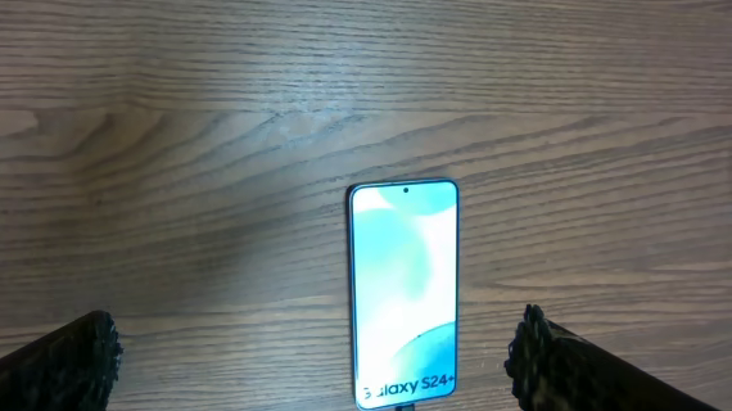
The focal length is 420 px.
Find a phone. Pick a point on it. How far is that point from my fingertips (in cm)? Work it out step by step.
Where the fingertips would meet: pixel (317, 335), depth ≈ 9.5 cm
Phone: pixel (402, 212), depth ≈ 27.1 cm
Ahead = object depth − fingertip depth = 27.1 − 9.5 = 17.6 cm
Right of the fingertips ≈ 5.3 cm
Down from the fingertips ≈ -1.8 cm
Total distance = √(ahead² + right² + down²) = √(17.6² + 5.3² + (-1.8)²) = 18.5 cm
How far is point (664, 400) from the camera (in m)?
0.060
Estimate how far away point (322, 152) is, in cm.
26.4
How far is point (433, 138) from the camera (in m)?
0.278
